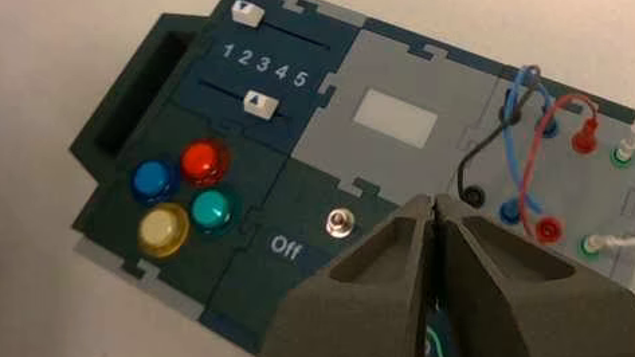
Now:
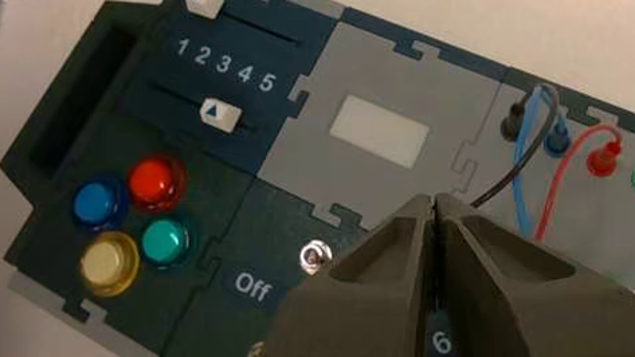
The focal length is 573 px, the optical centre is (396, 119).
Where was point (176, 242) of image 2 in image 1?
[221, 210]
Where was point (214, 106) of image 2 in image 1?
[255, 97]
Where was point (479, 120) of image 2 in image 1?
[480, 108]
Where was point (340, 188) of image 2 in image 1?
[362, 164]
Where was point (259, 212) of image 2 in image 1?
[292, 186]
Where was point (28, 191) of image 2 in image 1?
[94, 170]
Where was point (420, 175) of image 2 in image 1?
[429, 154]
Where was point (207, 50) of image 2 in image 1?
[249, 53]
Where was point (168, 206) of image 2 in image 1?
[214, 181]
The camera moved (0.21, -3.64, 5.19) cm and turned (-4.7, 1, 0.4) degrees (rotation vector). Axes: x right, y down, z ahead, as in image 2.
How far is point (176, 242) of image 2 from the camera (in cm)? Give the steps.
In image 1: (221, 210)
Lens distortion: small
Corrected for the turn = (221, 210) rotated by (4.7, -1, -0.4) degrees = (212, 164)
Parallax in y = 164 - 242 = -78 px
Pixels from centre = 164 - 119 = 45 px
Depth = (focal length * move down - pixels from centre * move ahead) / parallax = (573 * (-3.64) - 45 * 5.19) / (-78) = (-2085.72 - 233.55) / (-78) = -2319.27 / (-78) = 29.7 cm
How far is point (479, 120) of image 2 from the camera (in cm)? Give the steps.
In image 1: (480, 108)
Lens distortion: small
Corrected for the turn = (480, 108) rotated by (4.7, -1, -0.4) degrees = (470, 60)
Parallax in y = 60 - 120 = -60 px
Pixels from centre = 60 - 119 = -59 px
Depth = (focal length * move down - pixels from centre * move ahead) / parallax = (573 * (-3.64) - (-59) * 5.19) / (-60) = (-2085.72 - (-306.21)) / (-60) = -1779.51 / (-60) = 29.7 cm
